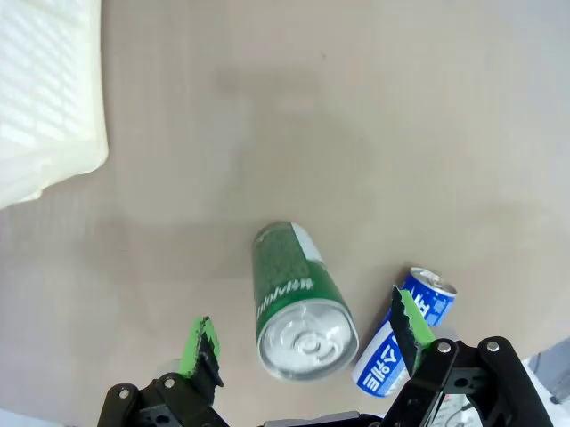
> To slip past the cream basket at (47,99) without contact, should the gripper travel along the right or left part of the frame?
Right
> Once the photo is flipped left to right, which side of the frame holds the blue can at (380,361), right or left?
Left
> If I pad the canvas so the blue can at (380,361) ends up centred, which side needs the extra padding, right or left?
Right
